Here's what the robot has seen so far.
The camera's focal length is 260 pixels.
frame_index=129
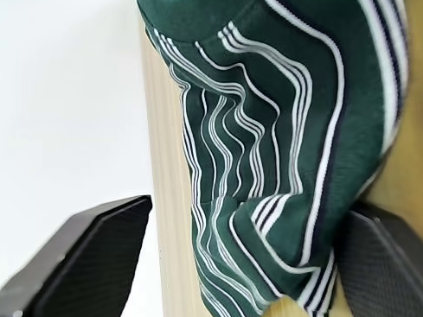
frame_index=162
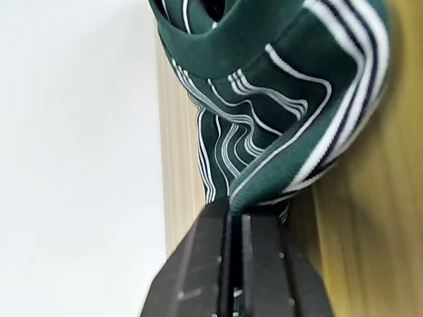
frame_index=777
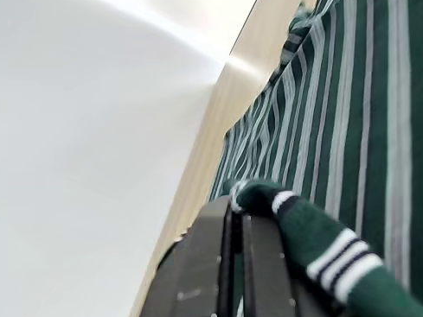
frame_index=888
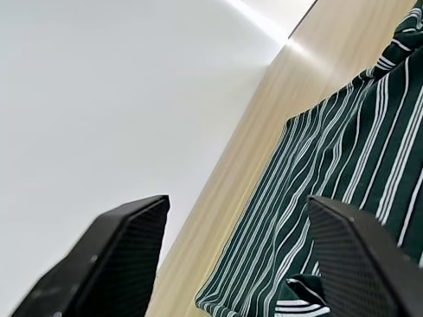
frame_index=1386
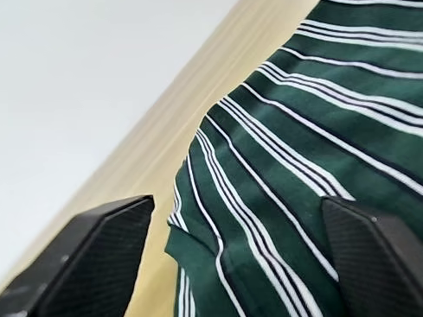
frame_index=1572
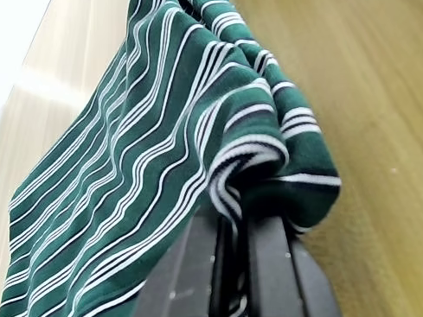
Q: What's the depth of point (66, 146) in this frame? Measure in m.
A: 0.306
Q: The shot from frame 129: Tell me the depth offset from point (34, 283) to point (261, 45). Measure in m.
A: 0.038
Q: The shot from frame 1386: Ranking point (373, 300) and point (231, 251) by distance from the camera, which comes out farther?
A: point (231, 251)
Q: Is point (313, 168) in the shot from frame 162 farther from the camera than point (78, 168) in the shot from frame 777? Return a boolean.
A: False
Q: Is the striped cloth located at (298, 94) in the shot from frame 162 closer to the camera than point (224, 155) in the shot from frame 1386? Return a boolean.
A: True
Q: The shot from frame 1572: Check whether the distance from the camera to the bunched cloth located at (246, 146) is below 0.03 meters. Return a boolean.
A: False
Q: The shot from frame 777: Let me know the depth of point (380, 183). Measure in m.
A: 0.090
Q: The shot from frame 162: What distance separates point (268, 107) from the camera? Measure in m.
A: 0.096
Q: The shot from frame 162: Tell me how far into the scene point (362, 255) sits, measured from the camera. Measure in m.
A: 0.081
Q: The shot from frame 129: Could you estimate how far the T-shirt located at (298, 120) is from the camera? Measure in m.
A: 0.082
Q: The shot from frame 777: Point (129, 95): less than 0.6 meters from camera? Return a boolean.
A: False
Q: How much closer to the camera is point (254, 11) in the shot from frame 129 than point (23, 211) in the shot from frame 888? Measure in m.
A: 0.499
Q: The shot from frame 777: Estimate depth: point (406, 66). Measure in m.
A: 0.133
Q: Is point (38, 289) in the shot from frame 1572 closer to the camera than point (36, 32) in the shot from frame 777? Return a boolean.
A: True
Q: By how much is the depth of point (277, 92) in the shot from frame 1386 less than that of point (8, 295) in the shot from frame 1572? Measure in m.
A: 0.093
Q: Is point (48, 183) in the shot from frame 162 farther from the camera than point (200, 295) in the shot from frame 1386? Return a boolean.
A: True
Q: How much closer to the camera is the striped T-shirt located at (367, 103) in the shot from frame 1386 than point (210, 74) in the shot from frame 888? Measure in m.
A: 0.672
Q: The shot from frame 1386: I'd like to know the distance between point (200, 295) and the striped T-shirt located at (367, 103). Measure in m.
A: 0.117
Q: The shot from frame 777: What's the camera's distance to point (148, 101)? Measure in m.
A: 0.789
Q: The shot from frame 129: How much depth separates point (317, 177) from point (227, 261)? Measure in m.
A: 0.045
